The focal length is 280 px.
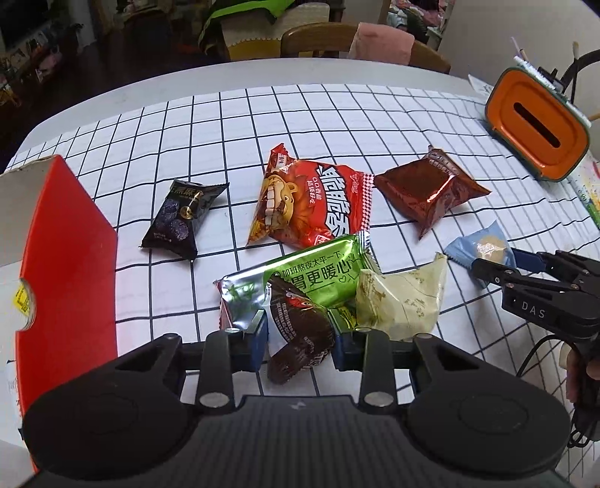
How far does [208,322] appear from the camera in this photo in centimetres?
19.7

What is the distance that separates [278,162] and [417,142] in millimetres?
212

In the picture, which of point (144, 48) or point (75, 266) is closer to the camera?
point (75, 266)

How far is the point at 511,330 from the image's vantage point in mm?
210

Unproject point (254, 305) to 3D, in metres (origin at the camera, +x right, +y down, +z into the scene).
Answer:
(-0.028, 0.036, 0.182)

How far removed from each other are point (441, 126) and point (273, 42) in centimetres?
156.7

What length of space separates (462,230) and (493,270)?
0.254ft

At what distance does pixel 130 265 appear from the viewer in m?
0.212

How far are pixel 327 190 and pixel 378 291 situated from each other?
0.326ft

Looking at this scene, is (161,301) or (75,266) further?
(161,301)

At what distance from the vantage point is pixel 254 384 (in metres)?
0.179

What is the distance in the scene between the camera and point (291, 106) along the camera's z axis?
1.100ft

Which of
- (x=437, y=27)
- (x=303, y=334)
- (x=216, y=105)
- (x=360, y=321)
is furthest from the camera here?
(x=437, y=27)

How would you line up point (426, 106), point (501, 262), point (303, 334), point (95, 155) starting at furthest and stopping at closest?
point (426, 106), point (95, 155), point (501, 262), point (303, 334)

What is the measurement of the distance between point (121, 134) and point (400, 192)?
34.5 cm

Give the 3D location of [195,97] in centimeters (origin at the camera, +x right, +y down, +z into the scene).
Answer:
(-14.4, -21.5, 33.6)

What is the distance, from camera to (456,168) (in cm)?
23.0

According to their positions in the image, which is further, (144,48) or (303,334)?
(144,48)

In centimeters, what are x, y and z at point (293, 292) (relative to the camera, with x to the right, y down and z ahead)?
(-0.2, 2.3, 15.5)

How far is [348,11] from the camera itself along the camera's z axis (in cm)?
137.6

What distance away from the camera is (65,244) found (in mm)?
134

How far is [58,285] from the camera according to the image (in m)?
0.121

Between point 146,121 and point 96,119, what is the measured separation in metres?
0.109
